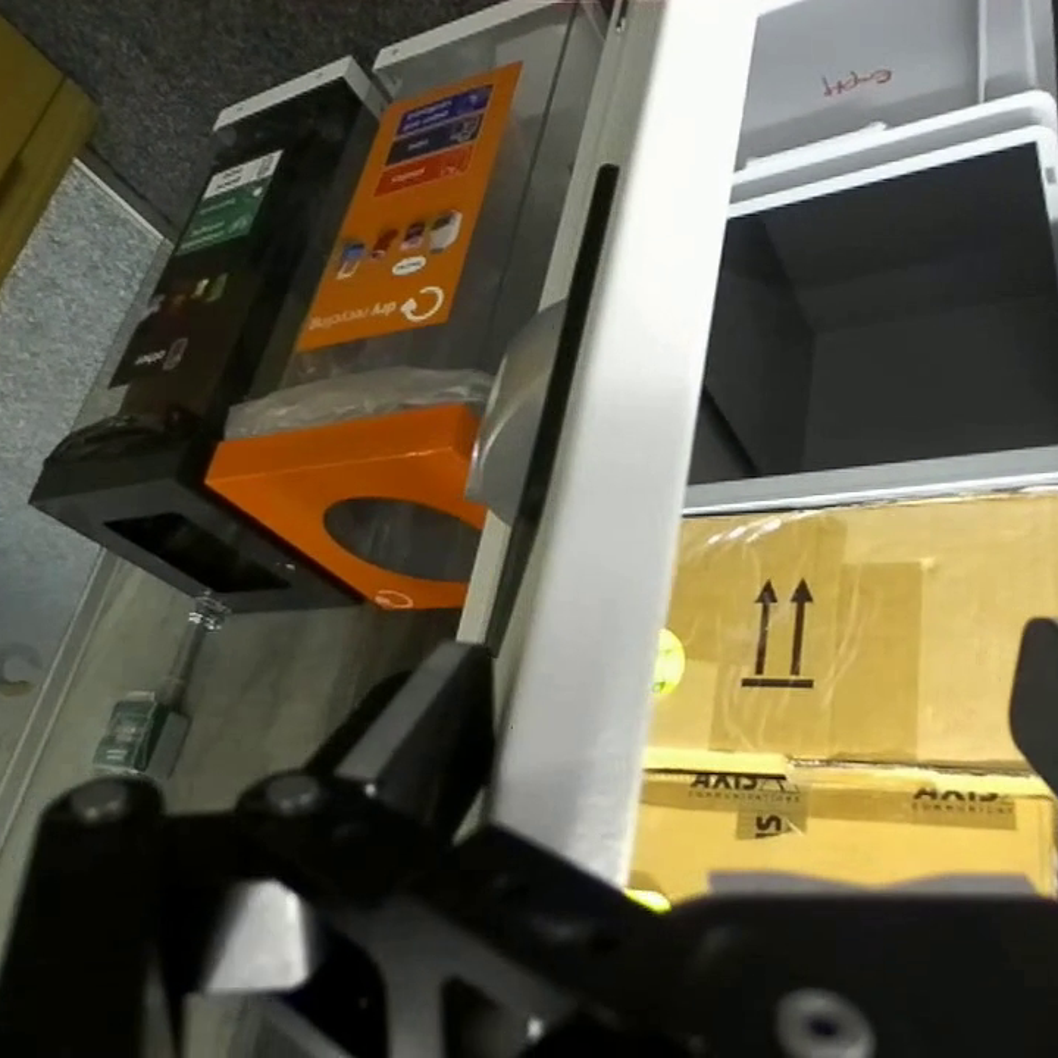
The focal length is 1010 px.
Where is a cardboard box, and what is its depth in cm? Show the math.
Pixel: (851, 607)
Endpoints: (888, 504), (888, 763)
Apparent size = 763 - 504 = 259 px
Physical size ≈ 18.7 cm
Distance = focal length * physical size / apparent size = 1010 * 18.7 / 259 = 72.9 cm
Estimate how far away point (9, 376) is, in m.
1.474
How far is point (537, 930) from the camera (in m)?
0.086
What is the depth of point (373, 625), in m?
1.270
